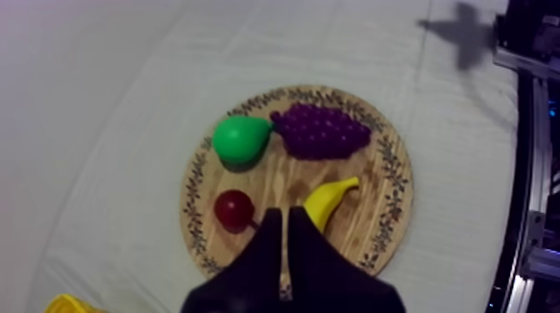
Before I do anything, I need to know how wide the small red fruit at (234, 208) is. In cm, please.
around 4.9cm

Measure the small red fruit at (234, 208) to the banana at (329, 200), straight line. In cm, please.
around 11.9cm

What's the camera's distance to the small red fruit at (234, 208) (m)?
around 0.403m

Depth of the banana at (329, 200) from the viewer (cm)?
around 38.7cm

